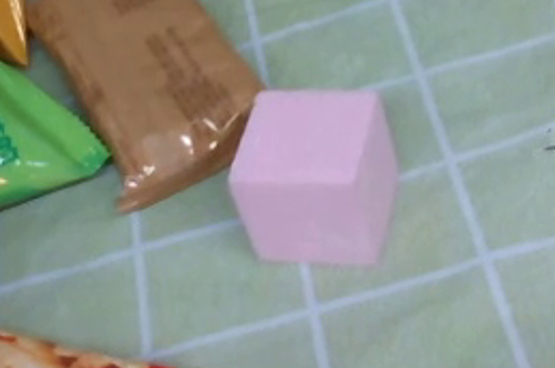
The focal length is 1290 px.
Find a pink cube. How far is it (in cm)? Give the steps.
Location: (316, 174)
Endpoints: (312, 90), (312, 262)
Apparent size = 262 - 90 = 172 px
Physical size ≈ 5.0 cm
Depth = focal length * physical size / apparent size = 1290 * 5.0 / 172 = 37.5 cm
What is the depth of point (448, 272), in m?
0.361
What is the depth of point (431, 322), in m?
0.352
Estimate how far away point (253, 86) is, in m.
0.421
